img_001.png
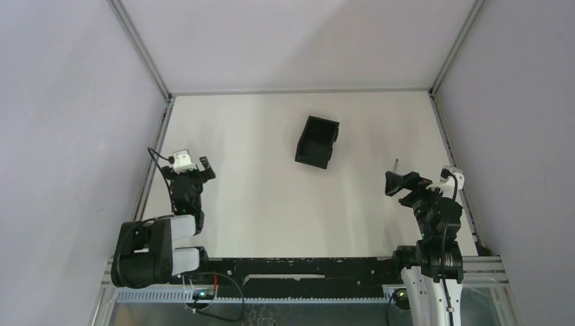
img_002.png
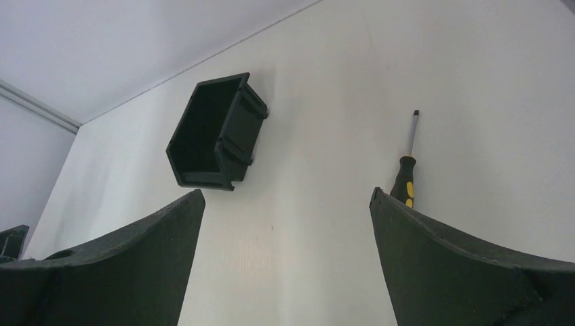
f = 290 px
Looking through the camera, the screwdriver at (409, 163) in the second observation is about 32.3 cm away.
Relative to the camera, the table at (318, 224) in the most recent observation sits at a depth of 35.3 cm.
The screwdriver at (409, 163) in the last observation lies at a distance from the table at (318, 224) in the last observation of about 12.5 cm.
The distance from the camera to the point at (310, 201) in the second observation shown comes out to 37.2 cm.
